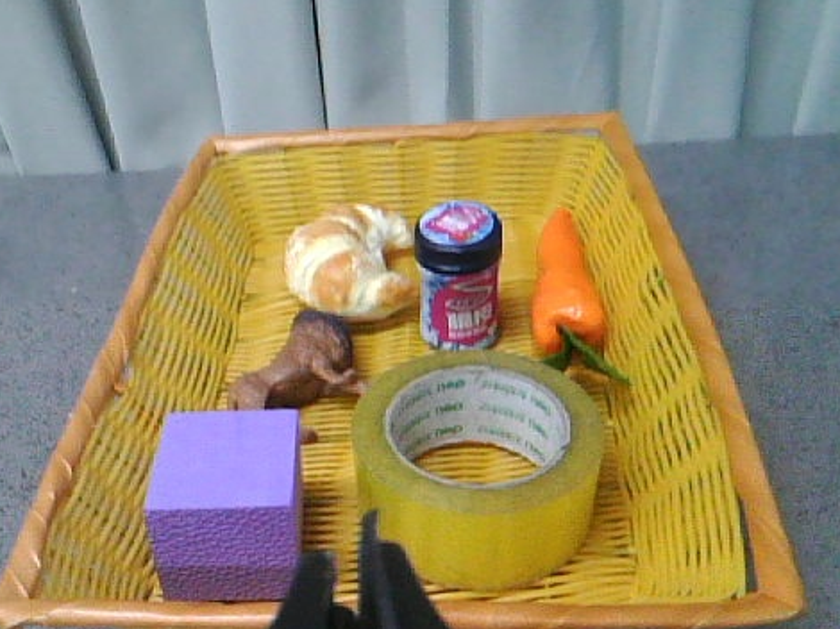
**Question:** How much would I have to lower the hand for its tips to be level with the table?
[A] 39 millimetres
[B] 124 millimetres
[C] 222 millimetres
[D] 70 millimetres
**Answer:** [C]

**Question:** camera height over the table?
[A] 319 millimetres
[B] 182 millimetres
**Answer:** [A]

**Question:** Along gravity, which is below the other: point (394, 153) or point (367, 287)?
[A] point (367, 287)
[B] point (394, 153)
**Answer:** [A]

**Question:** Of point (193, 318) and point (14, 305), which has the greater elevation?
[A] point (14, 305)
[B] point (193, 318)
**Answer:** [B]

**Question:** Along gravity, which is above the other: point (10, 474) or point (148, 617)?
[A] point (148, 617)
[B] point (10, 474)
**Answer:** [A]

